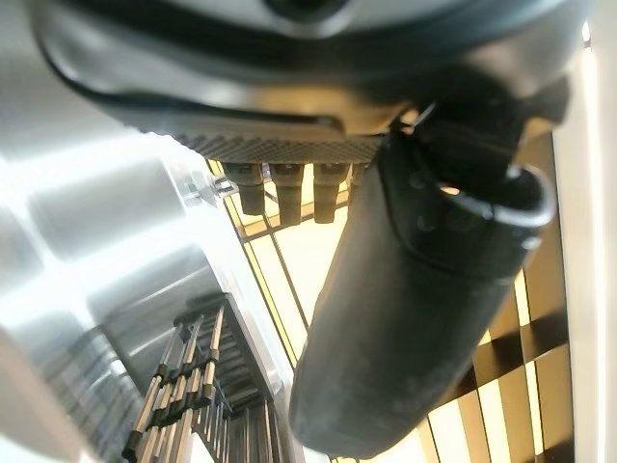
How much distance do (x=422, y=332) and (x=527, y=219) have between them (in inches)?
1.00

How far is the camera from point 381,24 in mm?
41

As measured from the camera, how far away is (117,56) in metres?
0.04

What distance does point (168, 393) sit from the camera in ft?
1.02

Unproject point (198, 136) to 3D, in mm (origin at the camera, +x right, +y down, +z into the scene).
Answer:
(-28, -25, 67)

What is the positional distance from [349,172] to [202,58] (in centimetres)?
6.5

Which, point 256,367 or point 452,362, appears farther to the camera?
point 256,367

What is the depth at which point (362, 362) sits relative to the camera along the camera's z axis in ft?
0.20

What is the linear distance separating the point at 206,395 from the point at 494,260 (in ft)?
1.03

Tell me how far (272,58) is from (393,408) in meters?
0.07

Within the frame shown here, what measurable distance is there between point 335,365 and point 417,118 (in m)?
0.05

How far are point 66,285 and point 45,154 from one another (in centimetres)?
18.1

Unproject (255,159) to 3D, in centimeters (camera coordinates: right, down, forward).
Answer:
(-1.9, -2.4, 8.4)

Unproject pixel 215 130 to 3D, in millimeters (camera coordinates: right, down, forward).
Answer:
(-23, -24, 63)

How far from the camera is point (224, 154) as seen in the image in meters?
0.08

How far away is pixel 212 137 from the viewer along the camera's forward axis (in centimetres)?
6.8

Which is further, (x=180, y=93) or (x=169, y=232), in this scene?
(x=169, y=232)

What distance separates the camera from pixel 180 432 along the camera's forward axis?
0.27 meters

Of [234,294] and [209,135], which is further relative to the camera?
[234,294]

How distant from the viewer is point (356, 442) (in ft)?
0.24

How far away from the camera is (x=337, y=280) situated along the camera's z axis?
0.06m
